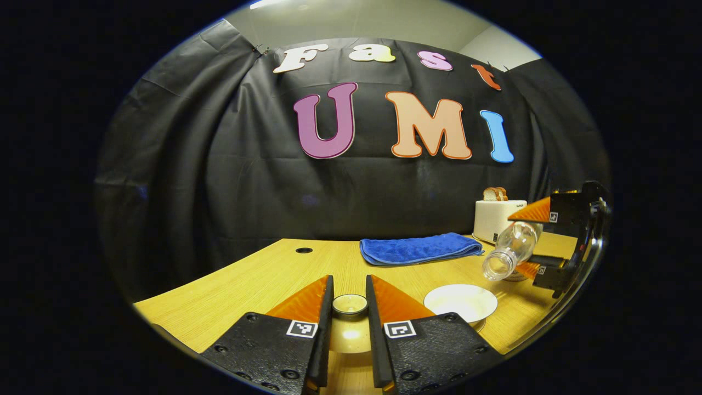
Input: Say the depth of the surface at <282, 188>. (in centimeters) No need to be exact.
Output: approximately 62 centimeters
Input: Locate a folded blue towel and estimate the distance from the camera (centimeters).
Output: <419, 248>, 41 centimeters
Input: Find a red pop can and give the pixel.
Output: This image doesn't seem to have a red pop can in it.
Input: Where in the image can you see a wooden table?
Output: <263, 280>
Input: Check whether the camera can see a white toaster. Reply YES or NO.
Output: YES
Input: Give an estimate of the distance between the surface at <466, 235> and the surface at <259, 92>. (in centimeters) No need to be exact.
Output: approximately 113 centimeters
